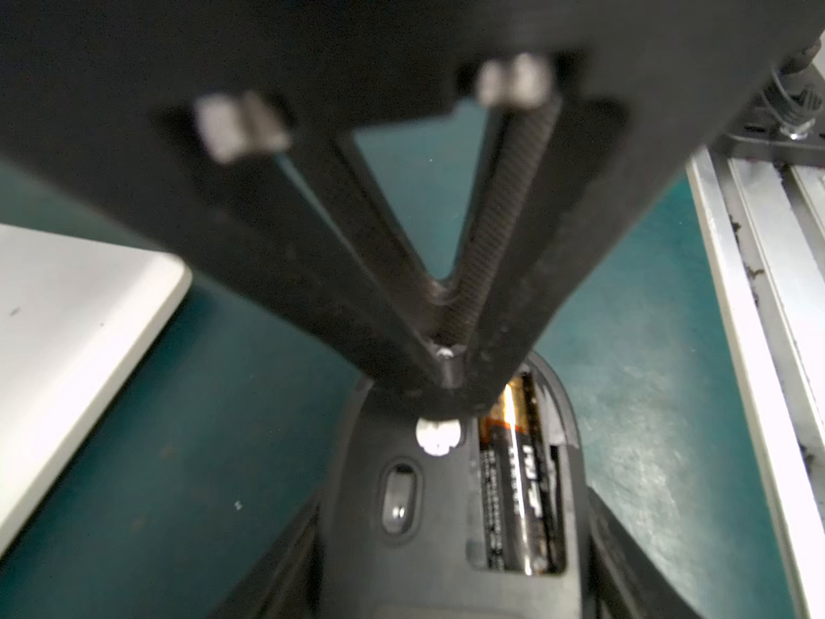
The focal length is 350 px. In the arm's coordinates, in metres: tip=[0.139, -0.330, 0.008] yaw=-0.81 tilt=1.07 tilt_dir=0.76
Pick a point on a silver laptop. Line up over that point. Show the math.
Silver laptop: at (65, 306)
Where the gripper would land: (455, 507)
Error right in the picture ~ -0.137 m
Error up in the picture ~ 0.059 m
Picture right, in the arm's axes = (cos(yaw), sin(yaw)) = (cos(-0.81), sin(-0.81)) = (0.689, -0.724)
Picture up, in the arm's axes = (-sin(yaw), cos(yaw)) = (0.724, 0.689)
Move = error right * picture right + error up * picture up = -0.137 * (0.689, -0.724) + 0.059 * (0.724, 0.689) = (-0.052, 0.140) m
New position = tip + move = (0.139, -0.330) + (-0.052, 0.140) = (0.087, -0.190) m
Length of the move = sqrt((-0.052)**2 + 0.140**2) = 0.149 m
Already lined up (within 0.02 m)? 0.149 >= 0.02, so no
